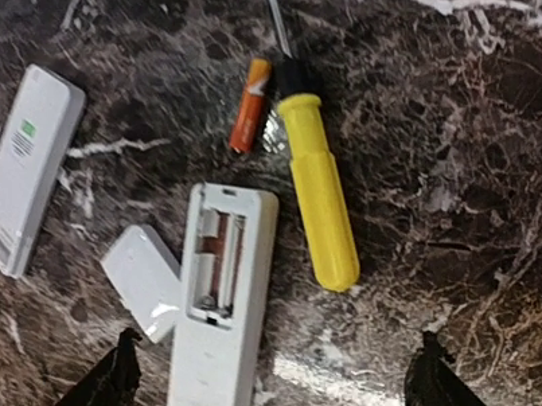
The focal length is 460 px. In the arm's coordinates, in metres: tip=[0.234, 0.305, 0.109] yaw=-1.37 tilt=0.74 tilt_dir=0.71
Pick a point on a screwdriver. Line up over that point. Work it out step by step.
Screwdriver: at (323, 210)
Going straight down, the gripper lands at: (368, 303)
Error right in the image ≈ -0.013 m
Error up in the image ≈ 0.040 m
Image right, in the arm's axes = (cos(yaw), sin(yaw)) = (cos(-1.37), sin(-1.37)) = (0.199, -0.980)
Image up, in the arm's axes = (-sin(yaw), cos(yaw)) = (0.980, 0.199)
Move = error right × image right + error up × image up = -0.013 × (0.199, -0.980) + 0.040 × (0.980, 0.199) = (0.037, 0.021) m
New position = tip + move = (0.234, 0.305) + (0.037, 0.021) = (0.271, 0.326) m
Length of the move = √(0.037² + 0.021²) = 0.043 m
Lined up already (within 0.02 m)? 0.043 ≥ 0.02, so no
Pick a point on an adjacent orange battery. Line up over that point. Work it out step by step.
Adjacent orange battery: at (248, 120)
Going straight down, the gripper lands at: (368, 303)
Error right in the image ≈ -0.051 m
Error up in the image ≈ 0.082 m
Image right, in the arm's axes = (cos(yaw), sin(yaw)) = (cos(-1.37), sin(-1.37)) = (0.199, -0.980)
Image up, in the arm's axes = (-sin(yaw), cos(yaw)) = (0.980, 0.199)
Move = error right × image right + error up × image up = -0.051 × (0.199, -0.980) + 0.082 × (0.980, 0.199) = (0.070, 0.066) m
New position = tip + move = (0.234, 0.305) + (0.070, 0.066) = (0.304, 0.371) m
Length of the move = √(0.070² + 0.066²) = 0.096 m
Lined up already (within 0.02 m)? 0.096 ≥ 0.02, so no
